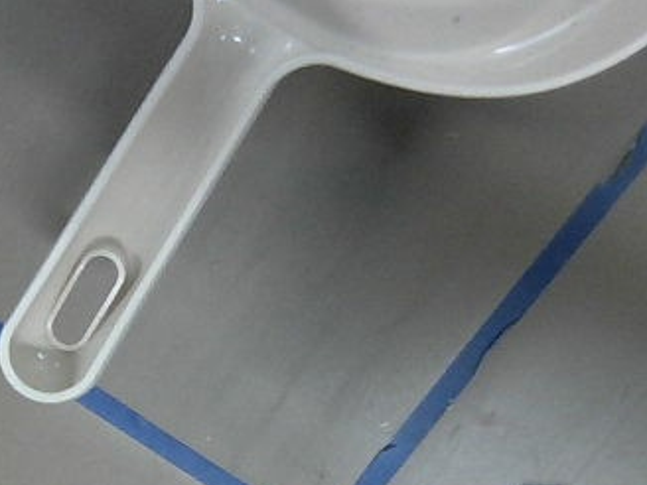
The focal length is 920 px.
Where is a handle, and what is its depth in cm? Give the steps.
Location: (139, 207)
Opposite edges: (16, 389), (255, 17)
Span in the image = √((255 - 16)² + (389 - 17)²) = 442 px
Physical span ≈ 15.9 cm
Depth = focal length × physical span / span in the image = 920 × 15.9 / 442 = 33.1 cm
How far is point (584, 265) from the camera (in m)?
0.359
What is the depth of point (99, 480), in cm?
39.2
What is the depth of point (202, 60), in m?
0.324
